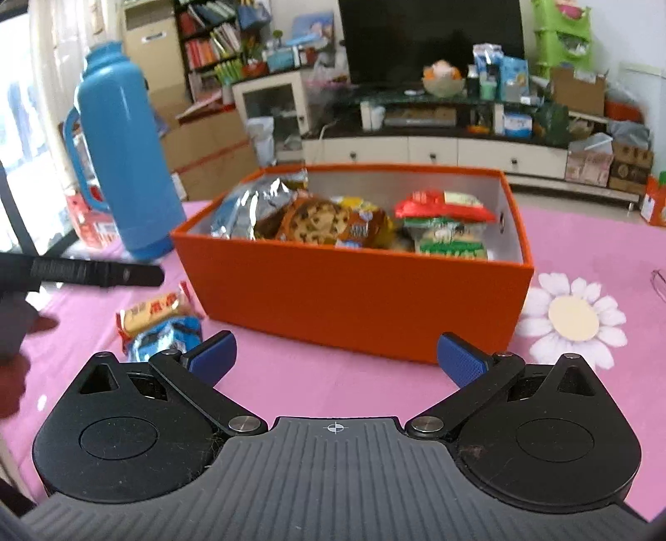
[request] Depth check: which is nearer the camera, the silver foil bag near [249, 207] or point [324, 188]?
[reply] That would be the silver foil bag near [249, 207].
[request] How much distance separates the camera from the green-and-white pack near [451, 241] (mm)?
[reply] The green-and-white pack near [451, 241] sits about 205 mm away.
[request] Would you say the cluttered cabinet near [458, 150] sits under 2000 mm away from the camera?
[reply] yes
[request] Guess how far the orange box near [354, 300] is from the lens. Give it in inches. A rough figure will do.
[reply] 8 in.
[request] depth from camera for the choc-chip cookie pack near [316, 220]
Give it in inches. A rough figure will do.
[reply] Estimated at 10 in.
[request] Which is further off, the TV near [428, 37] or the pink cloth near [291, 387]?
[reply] The more distant is the TV.
